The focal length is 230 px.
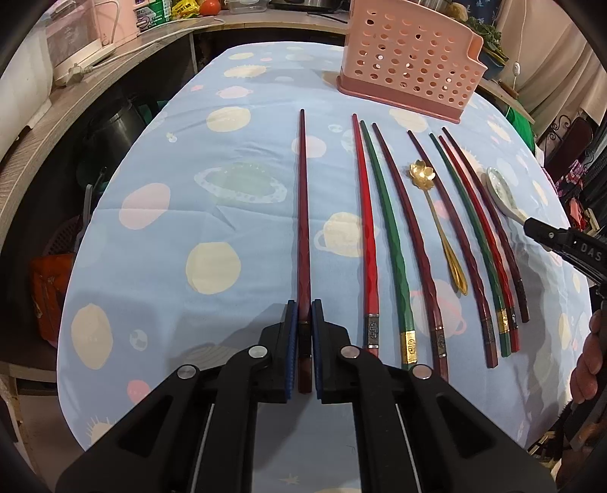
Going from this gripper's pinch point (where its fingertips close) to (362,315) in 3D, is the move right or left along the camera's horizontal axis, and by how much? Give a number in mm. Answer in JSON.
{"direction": "right", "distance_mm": 34}

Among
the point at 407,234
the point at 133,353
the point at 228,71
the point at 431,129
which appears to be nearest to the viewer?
the point at 133,353

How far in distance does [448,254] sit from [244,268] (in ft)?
0.470

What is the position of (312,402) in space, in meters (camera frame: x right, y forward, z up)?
(0.004, 0.104, -0.083)

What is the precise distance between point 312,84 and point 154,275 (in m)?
0.275

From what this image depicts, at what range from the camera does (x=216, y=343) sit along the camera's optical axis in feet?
0.371

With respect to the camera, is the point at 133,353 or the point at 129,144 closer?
the point at 133,353

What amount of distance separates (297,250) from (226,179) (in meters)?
0.078

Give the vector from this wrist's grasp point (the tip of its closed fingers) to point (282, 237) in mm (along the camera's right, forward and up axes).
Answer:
(-13, 15, 40)

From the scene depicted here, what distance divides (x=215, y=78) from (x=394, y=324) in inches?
14.03

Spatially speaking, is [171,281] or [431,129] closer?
[171,281]

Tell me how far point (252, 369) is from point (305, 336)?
0.052m

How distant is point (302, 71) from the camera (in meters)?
0.267

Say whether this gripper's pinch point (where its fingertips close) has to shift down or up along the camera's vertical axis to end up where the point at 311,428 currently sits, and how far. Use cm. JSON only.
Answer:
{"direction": "down", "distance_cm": 6.3}

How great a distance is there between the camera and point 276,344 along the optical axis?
0.086 m

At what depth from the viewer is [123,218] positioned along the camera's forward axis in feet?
0.461

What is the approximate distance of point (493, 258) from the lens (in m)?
0.152

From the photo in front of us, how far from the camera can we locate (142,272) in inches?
4.92

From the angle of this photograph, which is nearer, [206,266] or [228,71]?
[206,266]

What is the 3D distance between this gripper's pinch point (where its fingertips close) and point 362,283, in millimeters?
38

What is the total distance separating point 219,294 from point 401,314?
10.8 centimetres

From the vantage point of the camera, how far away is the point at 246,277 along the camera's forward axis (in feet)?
0.432

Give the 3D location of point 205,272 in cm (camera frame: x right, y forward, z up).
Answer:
(-5.9, 13.0, -1.6)

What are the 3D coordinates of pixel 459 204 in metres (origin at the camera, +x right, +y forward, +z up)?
(0.140, 0.175, 0.038)

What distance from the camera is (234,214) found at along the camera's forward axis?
0.150m

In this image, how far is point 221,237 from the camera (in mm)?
141

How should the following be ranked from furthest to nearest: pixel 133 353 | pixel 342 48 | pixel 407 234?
1. pixel 342 48
2. pixel 407 234
3. pixel 133 353
